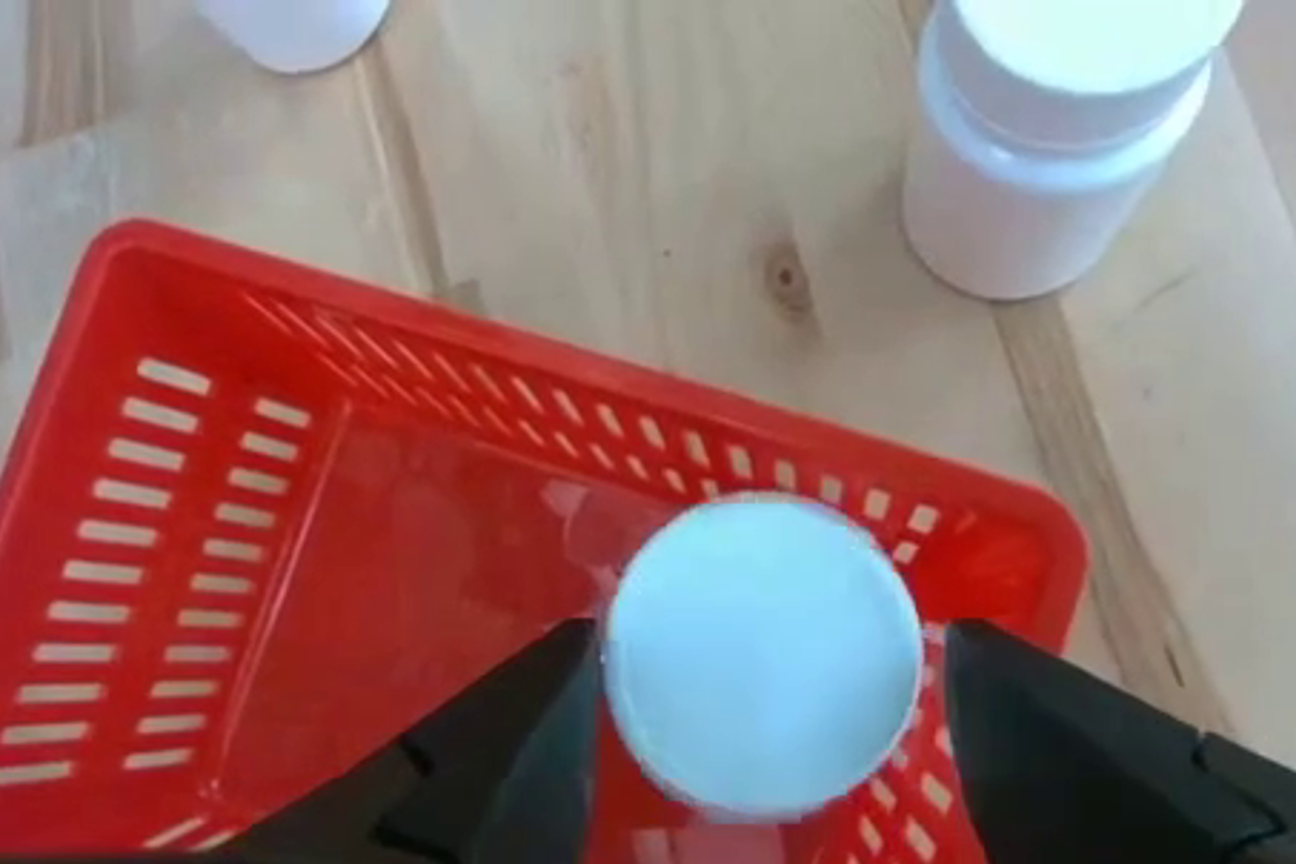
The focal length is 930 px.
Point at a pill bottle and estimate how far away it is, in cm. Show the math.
Position in the image: (762, 656)
Opposite edges: (762, 496), (762, 819)
Apparent span = 819 - 496 = 323 px
True span ≈ 3.5 cm
Distance = focal length * true span / apparent span = 930 * 3.5 / 323 = 10.1 cm
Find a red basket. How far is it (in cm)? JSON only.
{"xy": [170, 490], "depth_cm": 16.3}
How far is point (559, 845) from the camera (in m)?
0.085
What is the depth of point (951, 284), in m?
0.178
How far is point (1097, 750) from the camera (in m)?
0.074
